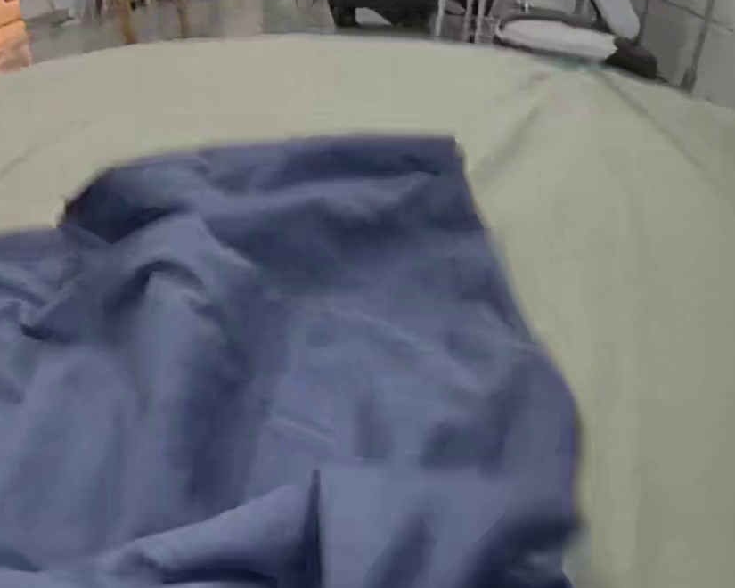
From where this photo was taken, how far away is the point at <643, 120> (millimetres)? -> 494
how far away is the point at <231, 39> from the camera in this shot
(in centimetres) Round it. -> 73
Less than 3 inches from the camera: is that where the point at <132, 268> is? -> No
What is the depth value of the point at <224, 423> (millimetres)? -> 151
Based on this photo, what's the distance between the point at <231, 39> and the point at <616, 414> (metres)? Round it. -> 0.78
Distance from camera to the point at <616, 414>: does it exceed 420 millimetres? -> No
